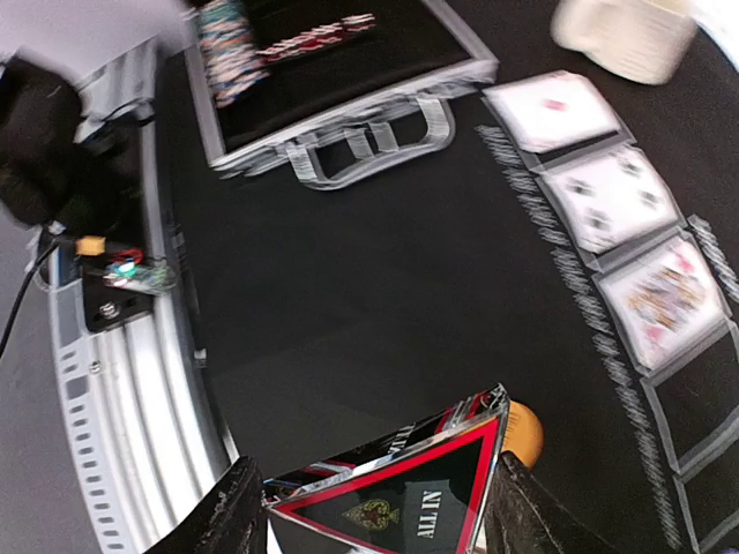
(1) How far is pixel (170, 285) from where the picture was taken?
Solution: 25 cm
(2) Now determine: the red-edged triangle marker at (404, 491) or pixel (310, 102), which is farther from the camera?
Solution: Pixel (310, 102)
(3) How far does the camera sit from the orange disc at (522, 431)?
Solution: 20 cm
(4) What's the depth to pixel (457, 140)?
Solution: 26 cm
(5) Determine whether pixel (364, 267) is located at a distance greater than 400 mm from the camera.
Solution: No
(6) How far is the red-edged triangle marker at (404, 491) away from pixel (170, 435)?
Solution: 20 cm
